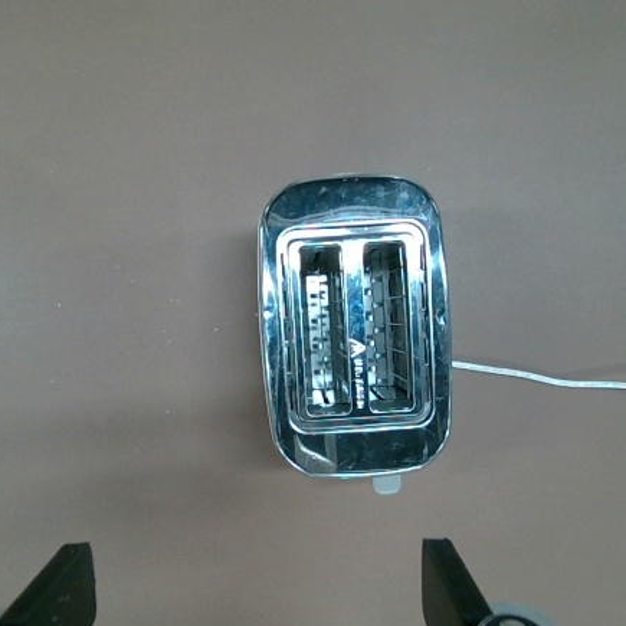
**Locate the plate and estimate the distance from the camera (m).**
No plate in view.

**Where in the image do you see a toaster, and how far from the camera (in m)?**
(x=351, y=340), 0.453 meters

